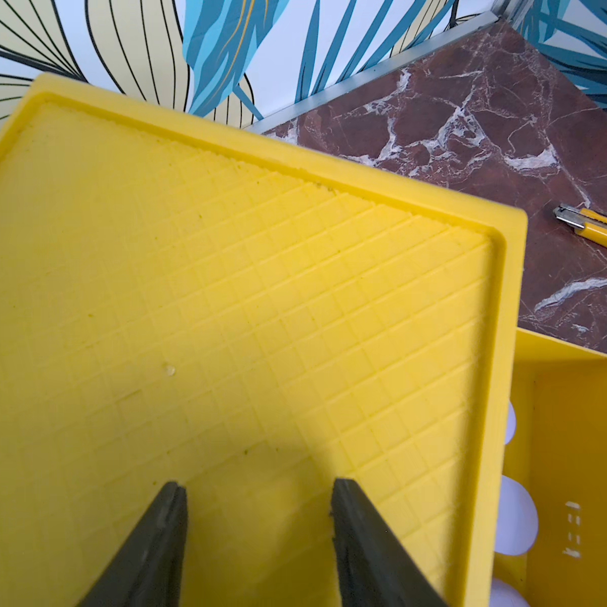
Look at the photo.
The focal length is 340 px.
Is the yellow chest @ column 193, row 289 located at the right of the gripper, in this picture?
no
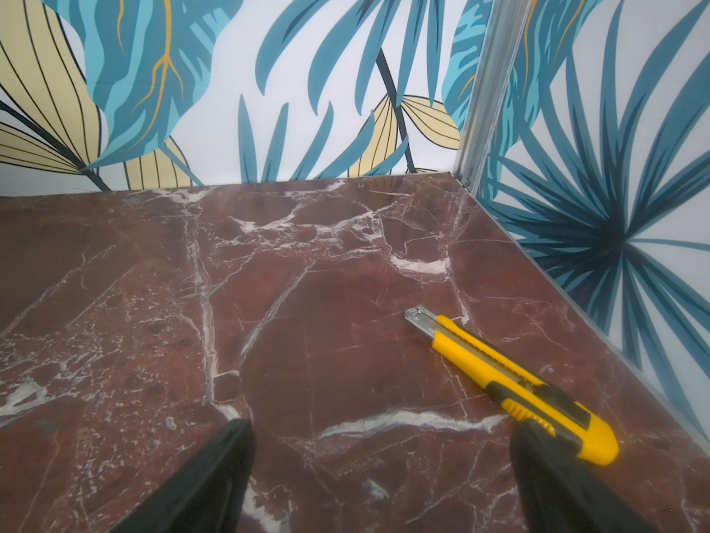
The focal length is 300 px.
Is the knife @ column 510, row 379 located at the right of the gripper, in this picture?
yes
